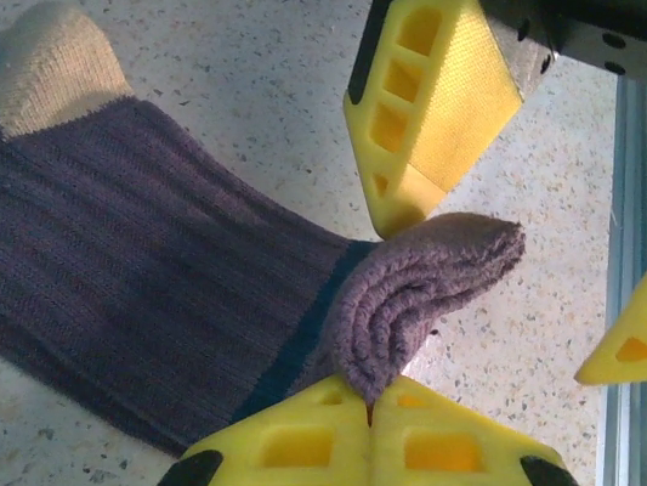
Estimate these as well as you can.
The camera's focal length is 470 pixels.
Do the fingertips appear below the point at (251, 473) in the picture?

no

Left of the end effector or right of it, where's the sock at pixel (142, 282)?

left

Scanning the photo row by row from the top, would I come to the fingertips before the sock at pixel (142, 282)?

no

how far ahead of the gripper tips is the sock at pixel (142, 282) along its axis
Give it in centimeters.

5.6 centimetres

